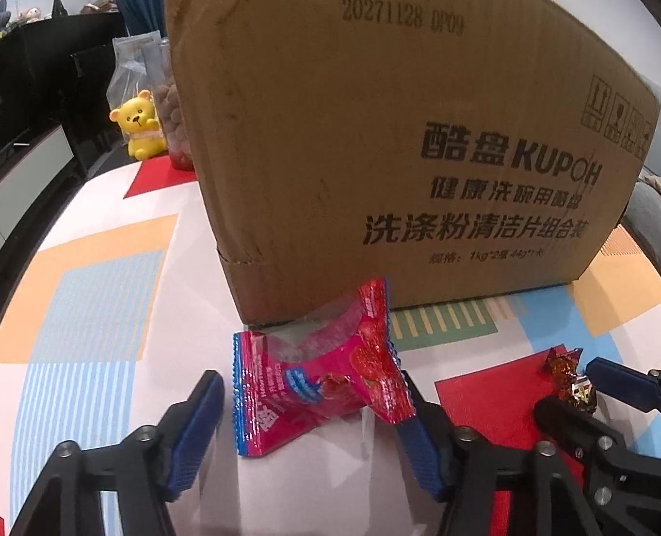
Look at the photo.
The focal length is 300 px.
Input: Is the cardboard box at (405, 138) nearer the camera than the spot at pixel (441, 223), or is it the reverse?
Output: The cardboard box at (405, 138)
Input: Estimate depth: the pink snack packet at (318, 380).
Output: 92 millimeters
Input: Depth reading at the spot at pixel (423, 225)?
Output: 105 millimeters
